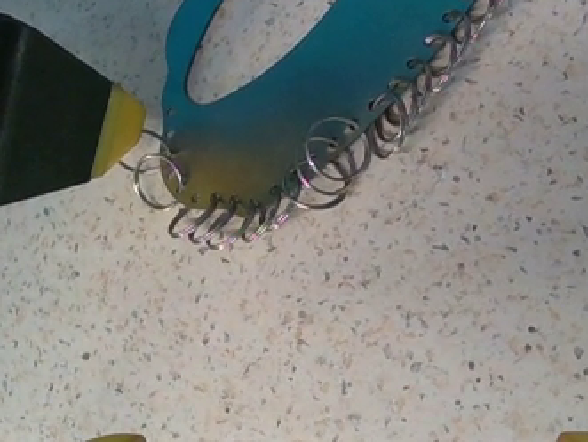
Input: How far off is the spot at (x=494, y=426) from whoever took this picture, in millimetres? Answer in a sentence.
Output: The distance between the lens and the spot at (x=494, y=426) is 198 millimetres.
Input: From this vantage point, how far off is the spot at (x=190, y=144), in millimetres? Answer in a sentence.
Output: The estimated depth of the spot at (x=190, y=144) from the camera is 287 millimetres.
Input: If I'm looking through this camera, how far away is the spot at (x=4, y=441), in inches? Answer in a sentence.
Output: From where the picture was taken, the spot at (x=4, y=441) is about 12.2 inches away.
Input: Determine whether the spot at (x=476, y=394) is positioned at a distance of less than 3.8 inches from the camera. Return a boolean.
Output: False
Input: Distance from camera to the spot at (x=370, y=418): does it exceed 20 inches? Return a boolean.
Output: False
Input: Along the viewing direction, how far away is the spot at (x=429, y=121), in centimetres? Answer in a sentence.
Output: The depth of the spot at (x=429, y=121) is 23.1 centimetres.
